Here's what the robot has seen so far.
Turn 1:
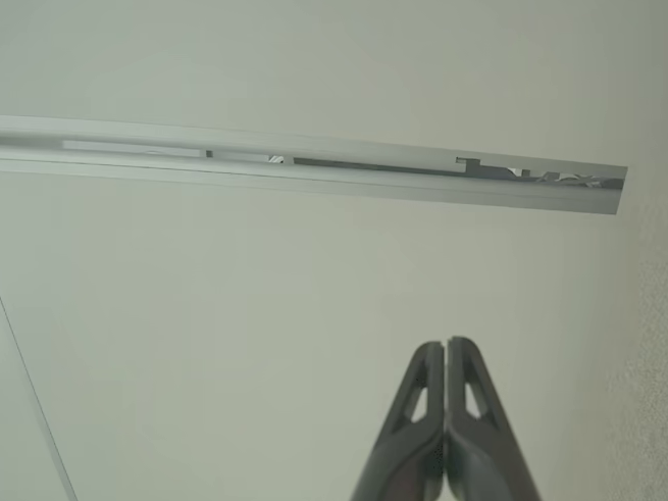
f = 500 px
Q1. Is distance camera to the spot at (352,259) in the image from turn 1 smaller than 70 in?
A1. yes

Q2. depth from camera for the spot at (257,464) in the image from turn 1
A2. 40.0 in

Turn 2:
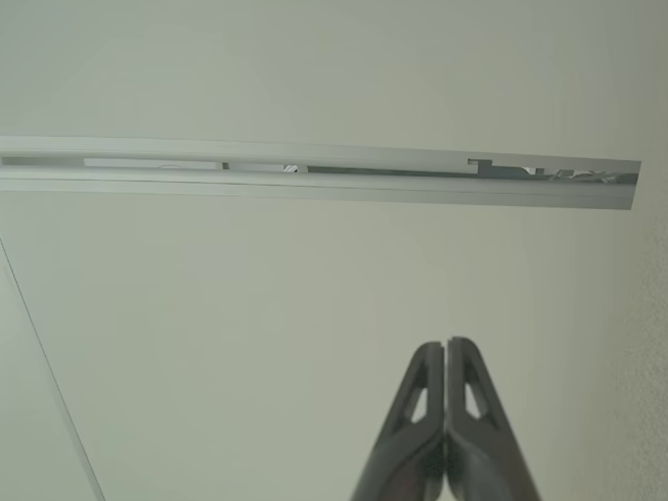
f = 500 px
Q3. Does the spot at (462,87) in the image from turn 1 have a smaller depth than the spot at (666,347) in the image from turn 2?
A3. no

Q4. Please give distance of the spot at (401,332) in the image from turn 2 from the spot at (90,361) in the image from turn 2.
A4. 22.9 in

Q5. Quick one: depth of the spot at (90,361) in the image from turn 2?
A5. 39.7 in

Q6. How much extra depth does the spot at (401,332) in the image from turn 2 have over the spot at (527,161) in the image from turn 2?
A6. 5.7 in

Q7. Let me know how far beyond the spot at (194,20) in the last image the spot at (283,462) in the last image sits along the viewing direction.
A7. 10.9 in

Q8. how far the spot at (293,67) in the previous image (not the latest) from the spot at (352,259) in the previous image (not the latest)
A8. 11.0 in

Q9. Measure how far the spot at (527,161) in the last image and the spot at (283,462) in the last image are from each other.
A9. 29.2 in

